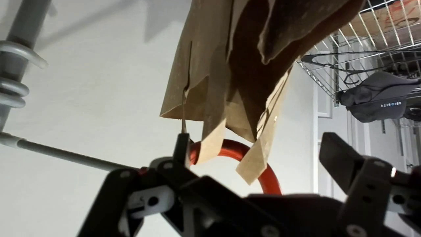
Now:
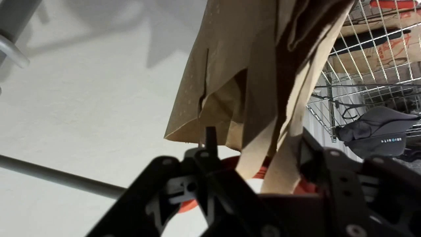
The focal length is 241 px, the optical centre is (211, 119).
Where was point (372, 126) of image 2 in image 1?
[373, 91]
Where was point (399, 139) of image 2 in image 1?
[399, 103]
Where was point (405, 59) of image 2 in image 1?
[416, 19]
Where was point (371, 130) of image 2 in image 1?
[372, 95]
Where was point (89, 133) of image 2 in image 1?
[102, 111]
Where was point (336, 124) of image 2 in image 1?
[338, 89]
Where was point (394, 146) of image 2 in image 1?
[394, 110]
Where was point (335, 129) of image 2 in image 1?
[338, 94]
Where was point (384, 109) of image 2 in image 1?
[385, 74]
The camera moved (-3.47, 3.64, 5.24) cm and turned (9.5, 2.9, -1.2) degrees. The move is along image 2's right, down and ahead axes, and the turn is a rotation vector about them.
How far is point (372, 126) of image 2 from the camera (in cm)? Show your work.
Same point in image 1: (373, 91)
Lens distortion: small
Without the rotation = (373, 91) rotated by (-9.5, -2.9, 1.2) degrees = (355, 135)
Parallax in x = 355 - 372 = -17 px
Pixels from centre = 355 - 211 = 144 px
Depth = (focal length × move right - pixels from centre × move ahead) / parallax = (241 × (-3.47) - 144 × 5.24) / (-17) = (-836.27 - 754.56) / (-17) = -1590.83 / (-17) = 93.6 cm
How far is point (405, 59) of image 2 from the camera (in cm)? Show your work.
Same point in image 1: (416, 19)
Lens distortion: small
Without the rotation = (416, 19) rotated by (-9.5, -2.9, 1.2) degrees = (388, 70)
Parallax in x = 388 - 405 = -17 px
Pixels from centre = 388 - 211 = 177 px
Depth = (focal length × move right - pixels from centre × move ahead) / parallax = (241 × (-3.47) - 177 × 5.24) / (-17) = (-836.27 - 927.48) / (-17) = -1763.75 / (-17) = 103.8 cm
